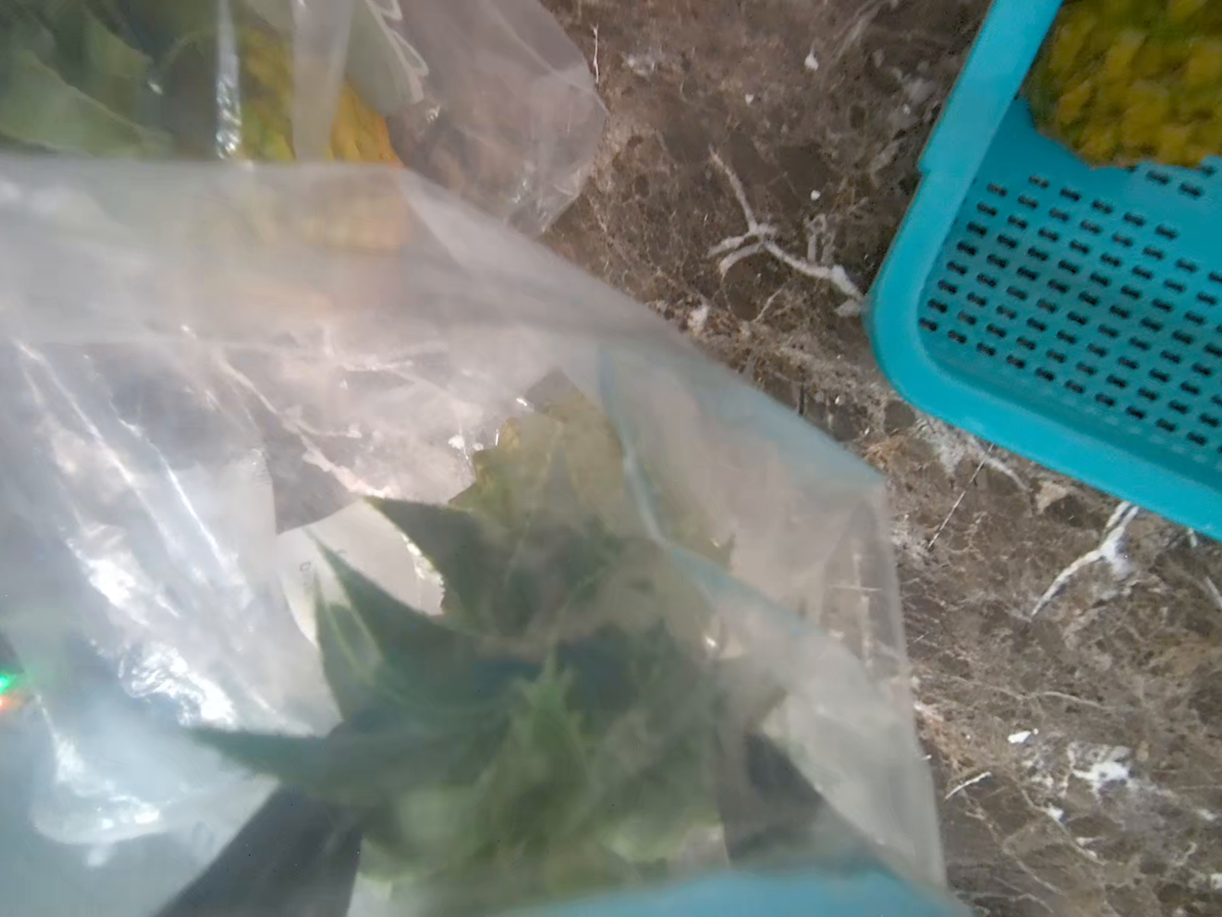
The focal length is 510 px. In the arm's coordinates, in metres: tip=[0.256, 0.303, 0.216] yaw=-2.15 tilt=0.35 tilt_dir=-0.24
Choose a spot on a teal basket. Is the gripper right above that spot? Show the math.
Teal basket: at (1073, 319)
Spot straight below the gripper: (590, 500)
Gap right in the picture ≈ 0.235 m
Gap up in the picture ≈ 0.093 m
Picture right, in the arm's axes = (cos(yaw), sin(yaw)) = (cos(-2.15), sin(-2.15)) = (-0.547, -0.837)
Picture up, in the arm's axes = (-sin(yaw), cos(yaw)) = (0.837, -0.547)
Move = gap right · picture right + gap up · picture up = 0.235 · (-0.547, -0.837) + 0.093 · (0.837, -0.547) = (-0.051, -0.248) m
Goal = tip + move = (0.256, 0.303) + (-0.051, -0.248) = (0.205, 0.055) m
Length of the move = √((-0.051)² + (-0.248)²) = 0.253 m
Lined up (within 0.02 m)? 0.253 ≥ 0.02, so no
